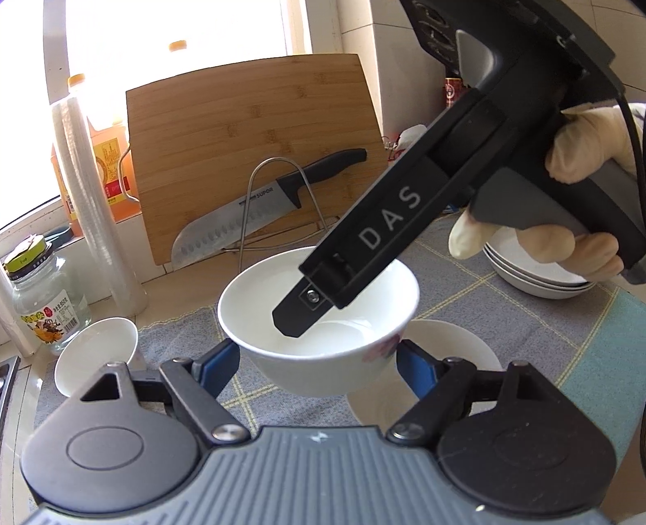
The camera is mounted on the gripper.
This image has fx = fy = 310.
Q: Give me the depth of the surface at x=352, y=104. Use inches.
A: roughly 16.0 inches
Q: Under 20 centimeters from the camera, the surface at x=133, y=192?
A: no
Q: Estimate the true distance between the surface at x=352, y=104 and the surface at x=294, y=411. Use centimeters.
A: roughly 40.2 centimeters
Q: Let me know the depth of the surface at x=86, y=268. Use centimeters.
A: roughly 36.3 centimeters
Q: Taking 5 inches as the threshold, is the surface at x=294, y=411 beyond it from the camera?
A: yes
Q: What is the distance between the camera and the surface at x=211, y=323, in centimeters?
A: roughly 32.8 centimeters
